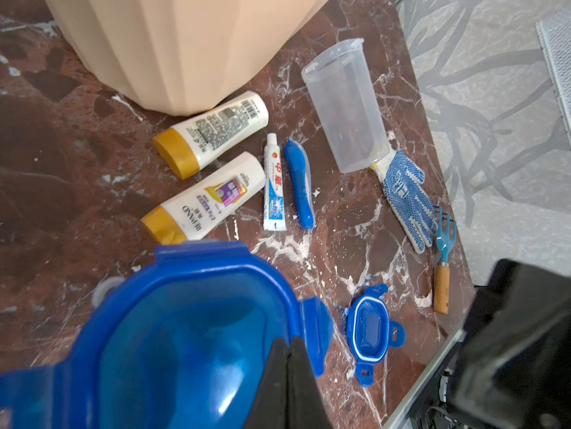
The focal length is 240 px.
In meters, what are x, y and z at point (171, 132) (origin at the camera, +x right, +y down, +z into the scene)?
(-0.101, -0.068, 0.212)

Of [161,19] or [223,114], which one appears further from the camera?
[223,114]

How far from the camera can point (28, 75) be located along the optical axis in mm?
181

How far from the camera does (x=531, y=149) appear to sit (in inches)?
19.51

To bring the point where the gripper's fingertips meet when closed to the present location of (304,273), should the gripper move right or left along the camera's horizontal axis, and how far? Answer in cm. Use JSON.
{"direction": "right", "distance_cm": 2.3}

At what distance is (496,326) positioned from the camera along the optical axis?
0.256 feet

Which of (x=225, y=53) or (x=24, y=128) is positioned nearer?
(x=225, y=53)

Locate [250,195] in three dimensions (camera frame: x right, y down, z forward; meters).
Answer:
(-0.037, -0.018, 0.250)

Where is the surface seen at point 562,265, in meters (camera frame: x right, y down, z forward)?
(0.575, 0.098, 0.494)

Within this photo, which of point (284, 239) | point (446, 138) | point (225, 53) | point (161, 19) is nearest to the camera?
point (161, 19)

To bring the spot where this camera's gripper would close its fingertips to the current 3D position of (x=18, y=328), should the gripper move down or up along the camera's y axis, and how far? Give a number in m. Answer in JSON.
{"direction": "down", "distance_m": 0.020}

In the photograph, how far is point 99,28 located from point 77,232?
0.131 metres

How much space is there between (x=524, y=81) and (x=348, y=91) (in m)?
0.463

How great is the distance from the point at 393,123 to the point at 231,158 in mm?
363

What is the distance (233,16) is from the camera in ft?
0.392

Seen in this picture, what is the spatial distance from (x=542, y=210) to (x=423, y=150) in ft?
0.884

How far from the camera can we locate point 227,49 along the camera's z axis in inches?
5.65

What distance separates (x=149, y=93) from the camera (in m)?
0.191

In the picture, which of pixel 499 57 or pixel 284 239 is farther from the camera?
pixel 499 57

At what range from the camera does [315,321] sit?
10.9 centimetres

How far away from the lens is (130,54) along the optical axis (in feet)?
0.488

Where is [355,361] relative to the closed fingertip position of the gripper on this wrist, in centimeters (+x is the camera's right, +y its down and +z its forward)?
(9.3, 13.2, 22.2)

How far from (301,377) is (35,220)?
0.693ft

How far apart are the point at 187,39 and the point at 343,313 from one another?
31.3cm

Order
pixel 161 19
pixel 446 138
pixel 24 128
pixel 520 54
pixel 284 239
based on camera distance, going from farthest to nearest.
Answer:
pixel 446 138, pixel 520 54, pixel 284 239, pixel 24 128, pixel 161 19

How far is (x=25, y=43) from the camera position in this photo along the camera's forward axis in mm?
183

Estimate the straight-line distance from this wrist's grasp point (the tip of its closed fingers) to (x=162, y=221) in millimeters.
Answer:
148
